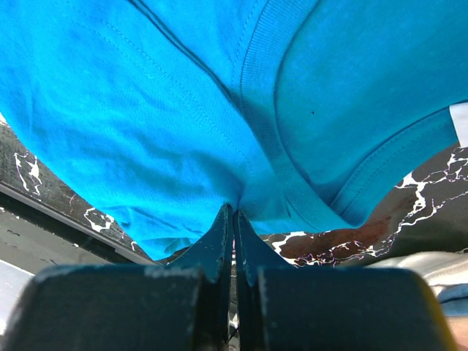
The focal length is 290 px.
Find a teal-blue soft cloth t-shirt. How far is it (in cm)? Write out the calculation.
Location: (287, 111)
Edge pixels: (13, 129), (453, 129)
Span in pixels = 453 - 13 = 440 px
True span ~ 22.4 cm
Distance = focal length * true span / span in pixels = 290 * 22.4 / 440 = 14.8 cm
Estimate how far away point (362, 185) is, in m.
0.16
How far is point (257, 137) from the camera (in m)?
0.15
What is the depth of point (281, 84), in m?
0.13
